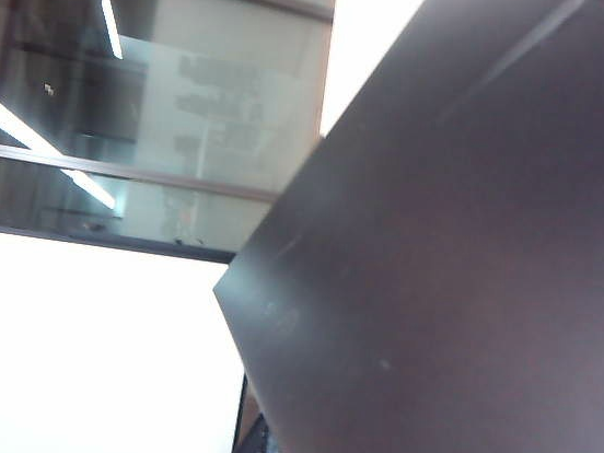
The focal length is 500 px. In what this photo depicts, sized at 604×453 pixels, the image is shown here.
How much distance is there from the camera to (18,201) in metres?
1.985

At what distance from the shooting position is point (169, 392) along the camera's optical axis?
3.347 ft

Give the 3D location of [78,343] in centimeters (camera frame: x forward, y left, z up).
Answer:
(97.2, 42.5, -22.1)

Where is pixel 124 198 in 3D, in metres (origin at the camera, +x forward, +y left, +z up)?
(2.087, 0.734, 0.116)

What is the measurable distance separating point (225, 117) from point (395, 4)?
179.7 cm

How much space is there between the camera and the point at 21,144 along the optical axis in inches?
76.71

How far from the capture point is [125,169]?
207.7 centimetres

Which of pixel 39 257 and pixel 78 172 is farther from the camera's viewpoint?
pixel 78 172

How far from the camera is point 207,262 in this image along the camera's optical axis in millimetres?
1032

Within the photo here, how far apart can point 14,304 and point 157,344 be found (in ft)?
0.872

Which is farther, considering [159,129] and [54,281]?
[159,129]

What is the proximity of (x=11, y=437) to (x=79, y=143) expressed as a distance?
1.383 metres

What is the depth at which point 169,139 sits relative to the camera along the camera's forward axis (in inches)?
83.85

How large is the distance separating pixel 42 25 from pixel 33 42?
0.076 m

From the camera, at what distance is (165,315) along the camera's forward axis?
102.9cm

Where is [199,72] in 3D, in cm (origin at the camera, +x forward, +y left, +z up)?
(214.9, 43.9, 66.2)

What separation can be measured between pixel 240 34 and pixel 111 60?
0.548 meters

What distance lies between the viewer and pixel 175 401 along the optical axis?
3.355 feet

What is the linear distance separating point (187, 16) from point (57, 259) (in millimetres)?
1507

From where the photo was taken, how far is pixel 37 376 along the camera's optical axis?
945 millimetres
